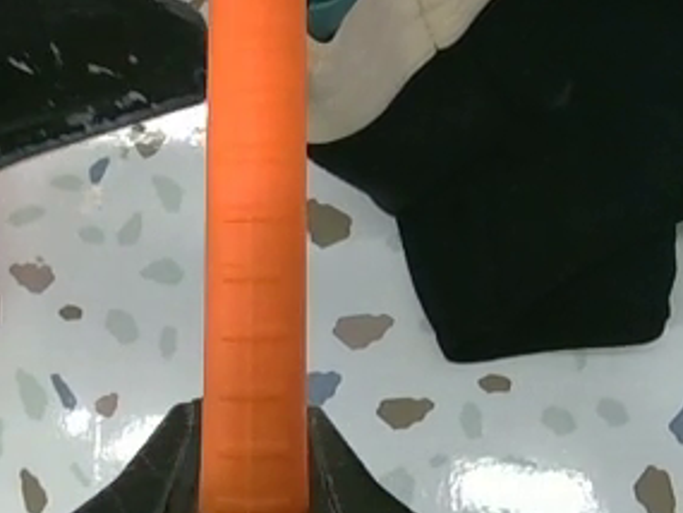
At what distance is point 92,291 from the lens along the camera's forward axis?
35.5 centimetres

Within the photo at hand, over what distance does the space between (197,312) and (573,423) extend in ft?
0.444

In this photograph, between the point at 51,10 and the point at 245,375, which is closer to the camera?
the point at 245,375

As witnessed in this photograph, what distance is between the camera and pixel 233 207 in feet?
0.317

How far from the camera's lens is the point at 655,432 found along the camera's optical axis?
295 mm

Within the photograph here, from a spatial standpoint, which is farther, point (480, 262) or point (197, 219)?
point (197, 219)

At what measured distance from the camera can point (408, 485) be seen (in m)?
0.318

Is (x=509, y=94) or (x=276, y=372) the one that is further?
(x=509, y=94)

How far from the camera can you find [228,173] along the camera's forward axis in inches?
3.83

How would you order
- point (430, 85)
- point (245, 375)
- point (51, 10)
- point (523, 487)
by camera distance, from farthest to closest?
point (523, 487) > point (430, 85) > point (51, 10) > point (245, 375)

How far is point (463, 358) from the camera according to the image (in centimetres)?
30.8

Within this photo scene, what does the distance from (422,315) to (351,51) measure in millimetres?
103

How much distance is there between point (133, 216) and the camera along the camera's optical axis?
350 mm

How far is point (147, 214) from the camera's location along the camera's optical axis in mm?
348

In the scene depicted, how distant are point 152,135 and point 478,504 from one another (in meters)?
0.175

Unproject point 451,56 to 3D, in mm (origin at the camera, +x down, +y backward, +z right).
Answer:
(-58, -281, 31)

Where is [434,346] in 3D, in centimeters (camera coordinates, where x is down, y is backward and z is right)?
(3.0, -31.6, 3.1)

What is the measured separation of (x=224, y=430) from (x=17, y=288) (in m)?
0.293

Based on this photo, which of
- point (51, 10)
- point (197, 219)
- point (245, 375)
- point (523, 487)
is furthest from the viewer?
point (197, 219)

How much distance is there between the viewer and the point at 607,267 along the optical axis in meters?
0.284

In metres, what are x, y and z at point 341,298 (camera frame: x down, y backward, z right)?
(0.015, -0.326, 0.000)

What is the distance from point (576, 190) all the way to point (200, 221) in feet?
0.440

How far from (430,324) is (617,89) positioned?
0.090m
